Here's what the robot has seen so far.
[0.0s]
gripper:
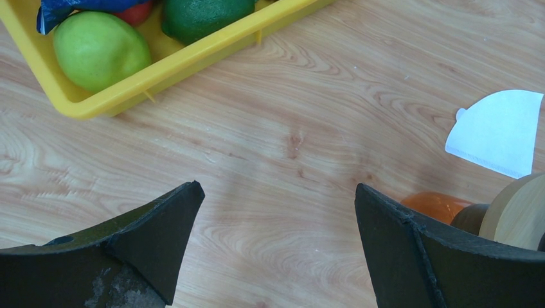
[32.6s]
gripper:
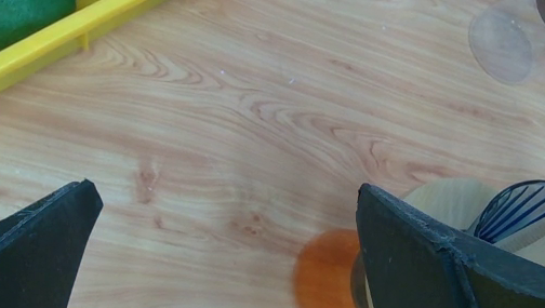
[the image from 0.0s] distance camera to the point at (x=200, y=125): 28.9 centimetres.
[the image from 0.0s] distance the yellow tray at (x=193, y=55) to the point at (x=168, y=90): 7.2 centimetres.
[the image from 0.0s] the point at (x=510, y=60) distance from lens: 35.1 centimetres.
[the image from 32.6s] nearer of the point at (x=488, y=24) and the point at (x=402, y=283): The point at (x=402, y=283).
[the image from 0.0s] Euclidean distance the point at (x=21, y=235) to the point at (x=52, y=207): 3.5 centimetres.
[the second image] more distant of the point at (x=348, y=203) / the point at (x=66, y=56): The point at (x=348, y=203).
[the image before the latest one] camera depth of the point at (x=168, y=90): 28.8 centimetres.
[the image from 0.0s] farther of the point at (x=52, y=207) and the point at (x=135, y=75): The point at (x=52, y=207).
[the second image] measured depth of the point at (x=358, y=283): 35.7 centimetres.
